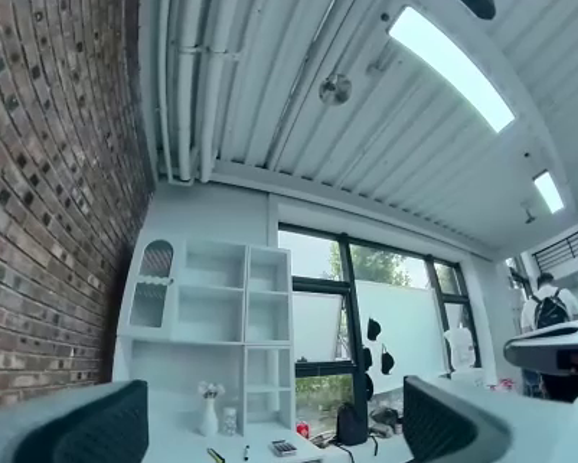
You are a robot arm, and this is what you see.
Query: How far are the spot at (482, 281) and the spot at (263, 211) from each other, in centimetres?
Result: 391.8cm
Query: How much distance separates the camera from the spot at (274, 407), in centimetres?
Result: 115.1cm
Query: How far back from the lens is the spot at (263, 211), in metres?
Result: 2.055m
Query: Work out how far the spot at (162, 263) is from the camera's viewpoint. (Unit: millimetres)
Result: 1144mm
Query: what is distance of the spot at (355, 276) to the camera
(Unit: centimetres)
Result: 247.1cm
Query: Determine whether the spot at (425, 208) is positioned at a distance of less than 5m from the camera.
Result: yes
